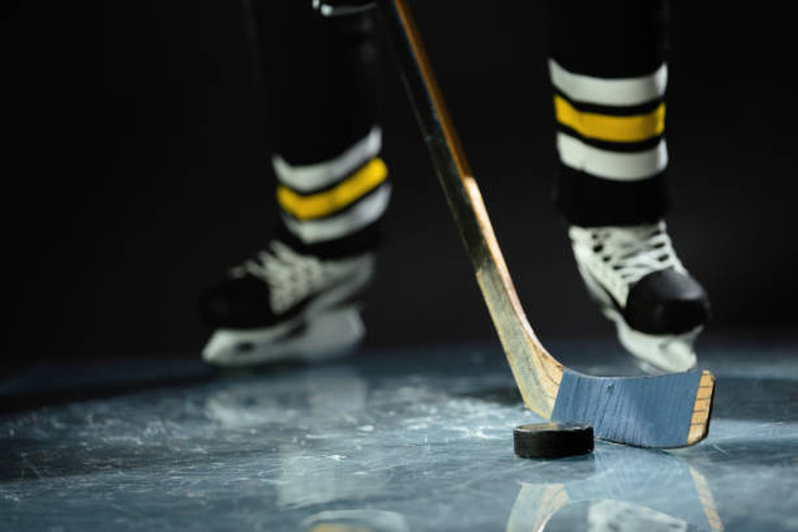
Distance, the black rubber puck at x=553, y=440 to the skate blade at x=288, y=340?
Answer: 0.90 meters or so.
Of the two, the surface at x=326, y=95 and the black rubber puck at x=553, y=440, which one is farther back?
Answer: My answer is the surface at x=326, y=95.
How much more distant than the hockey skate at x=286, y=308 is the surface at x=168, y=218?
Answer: 0.44 meters.
